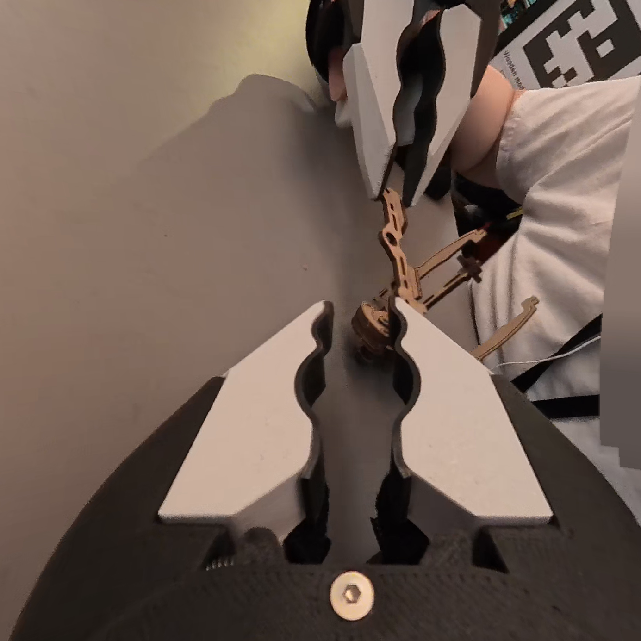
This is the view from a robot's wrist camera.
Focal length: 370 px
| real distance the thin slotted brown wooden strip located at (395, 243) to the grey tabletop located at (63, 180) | 127 millimetres. |
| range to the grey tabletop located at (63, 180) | 139 millimetres. |
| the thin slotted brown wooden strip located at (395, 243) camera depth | 176 millimetres. |
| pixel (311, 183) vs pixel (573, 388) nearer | Pixel (311, 183). |
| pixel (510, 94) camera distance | 392 millimetres. |
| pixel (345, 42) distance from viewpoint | 175 millimetres. |
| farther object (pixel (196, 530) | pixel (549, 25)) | Pixel (549, 25). |
